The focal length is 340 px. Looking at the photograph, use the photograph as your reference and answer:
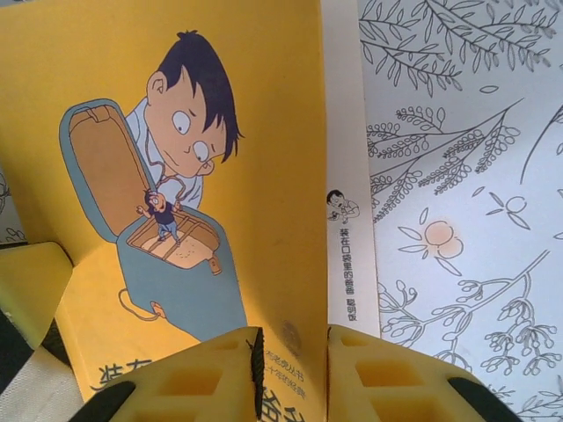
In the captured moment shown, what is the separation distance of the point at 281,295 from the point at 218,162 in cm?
5.1

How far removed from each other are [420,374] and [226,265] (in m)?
0.082

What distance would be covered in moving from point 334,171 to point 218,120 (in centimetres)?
4.7

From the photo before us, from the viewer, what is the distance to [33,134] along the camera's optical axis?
128mm

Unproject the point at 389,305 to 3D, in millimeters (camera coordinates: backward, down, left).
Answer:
(-145, 40, -45)

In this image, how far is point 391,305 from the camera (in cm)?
14.5

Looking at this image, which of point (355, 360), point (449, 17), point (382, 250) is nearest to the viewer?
point (355, 360)

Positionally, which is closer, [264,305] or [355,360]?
[355,360]

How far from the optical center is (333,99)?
0.125 m

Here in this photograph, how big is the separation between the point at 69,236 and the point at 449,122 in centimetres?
15.4

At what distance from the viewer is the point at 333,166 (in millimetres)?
132

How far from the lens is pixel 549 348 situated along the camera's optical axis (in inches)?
5.61

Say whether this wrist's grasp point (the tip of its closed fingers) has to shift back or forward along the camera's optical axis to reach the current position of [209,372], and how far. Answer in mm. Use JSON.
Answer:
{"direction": "back", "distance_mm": 22}

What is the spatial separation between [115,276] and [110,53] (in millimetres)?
86

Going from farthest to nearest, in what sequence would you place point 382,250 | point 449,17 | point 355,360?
point 382,250
point 449,17
point 355,360

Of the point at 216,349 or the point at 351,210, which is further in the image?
the point at 351,210

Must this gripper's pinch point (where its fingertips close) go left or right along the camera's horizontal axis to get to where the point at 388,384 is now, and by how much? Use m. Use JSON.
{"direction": "right", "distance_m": 0.021}

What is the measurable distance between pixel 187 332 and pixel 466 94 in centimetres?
14.1

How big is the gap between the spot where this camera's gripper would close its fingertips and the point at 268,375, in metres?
0.043

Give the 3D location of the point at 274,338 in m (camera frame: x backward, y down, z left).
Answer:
(-0.120, 0.045, 0.003)

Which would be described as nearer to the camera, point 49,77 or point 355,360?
point 355,360

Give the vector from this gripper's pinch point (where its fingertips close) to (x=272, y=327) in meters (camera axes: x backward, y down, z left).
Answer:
(-0.028, 0.006, 0.005)

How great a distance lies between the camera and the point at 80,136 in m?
0.127

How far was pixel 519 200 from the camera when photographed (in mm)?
127

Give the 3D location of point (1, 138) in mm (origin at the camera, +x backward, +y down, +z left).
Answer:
(-132, -28, 110)

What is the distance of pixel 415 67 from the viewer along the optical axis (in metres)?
0.119

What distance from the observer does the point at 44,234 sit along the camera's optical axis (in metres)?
0.142
